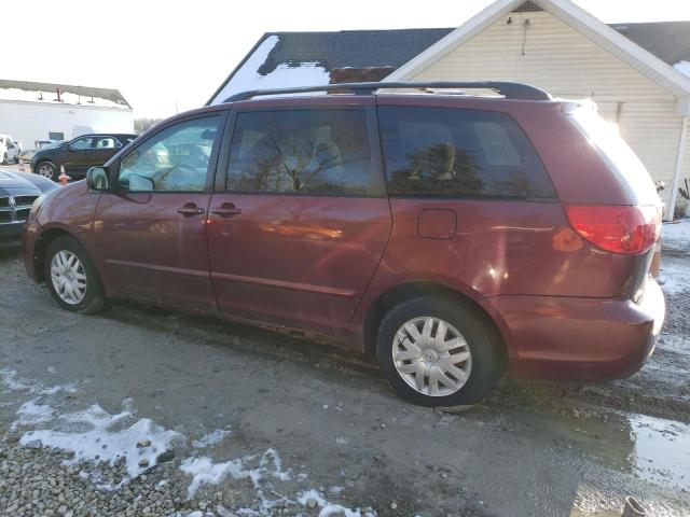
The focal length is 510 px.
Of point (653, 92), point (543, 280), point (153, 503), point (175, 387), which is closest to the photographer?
point (153, 503)

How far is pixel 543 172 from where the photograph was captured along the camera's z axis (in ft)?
8.59

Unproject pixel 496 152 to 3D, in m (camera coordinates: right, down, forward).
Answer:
(0.83, -0.58, 2.77)

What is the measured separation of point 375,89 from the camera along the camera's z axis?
329 cm

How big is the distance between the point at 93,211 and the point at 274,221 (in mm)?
1827

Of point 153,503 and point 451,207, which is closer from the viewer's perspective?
point 153,503

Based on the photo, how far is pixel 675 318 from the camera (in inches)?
183

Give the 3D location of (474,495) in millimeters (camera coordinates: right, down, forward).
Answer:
(590, 1080, 2307)

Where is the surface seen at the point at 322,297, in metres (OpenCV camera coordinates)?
(-0.14, 0.25, 3.19)

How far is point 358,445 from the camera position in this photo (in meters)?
2.65

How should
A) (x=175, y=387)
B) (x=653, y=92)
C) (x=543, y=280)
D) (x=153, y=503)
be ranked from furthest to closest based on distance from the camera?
(x=653, y=92), (x=175, y=387), (x=543, y=280), (x=153, y=503)

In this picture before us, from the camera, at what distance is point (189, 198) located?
3.59 meters

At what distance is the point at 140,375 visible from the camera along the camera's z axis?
3.35 m

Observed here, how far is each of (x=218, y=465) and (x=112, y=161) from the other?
9.00 feet

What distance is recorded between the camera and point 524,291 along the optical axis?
2.64 m

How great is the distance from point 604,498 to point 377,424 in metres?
1.14

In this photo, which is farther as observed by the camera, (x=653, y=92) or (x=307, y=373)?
(x=653, y=92)

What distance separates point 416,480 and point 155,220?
257 cm

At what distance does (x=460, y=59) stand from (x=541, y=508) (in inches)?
475

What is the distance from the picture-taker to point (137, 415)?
2854 mm

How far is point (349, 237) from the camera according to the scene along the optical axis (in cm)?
300

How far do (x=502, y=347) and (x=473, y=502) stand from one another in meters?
0.89
